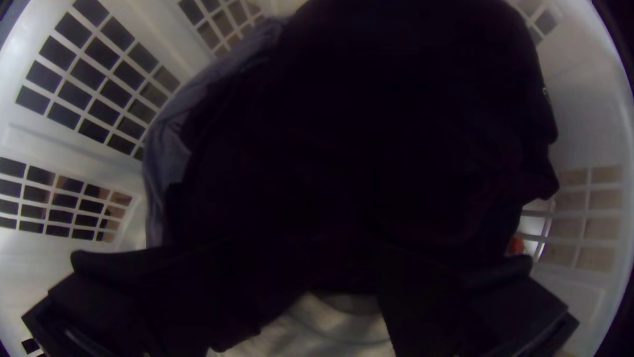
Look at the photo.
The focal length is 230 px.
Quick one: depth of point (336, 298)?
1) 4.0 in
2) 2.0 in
1

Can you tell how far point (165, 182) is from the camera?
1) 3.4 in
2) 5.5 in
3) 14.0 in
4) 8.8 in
4

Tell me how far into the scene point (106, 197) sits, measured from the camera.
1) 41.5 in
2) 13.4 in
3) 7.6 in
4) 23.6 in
3

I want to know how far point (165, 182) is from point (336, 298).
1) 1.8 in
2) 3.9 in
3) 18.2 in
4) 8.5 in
4

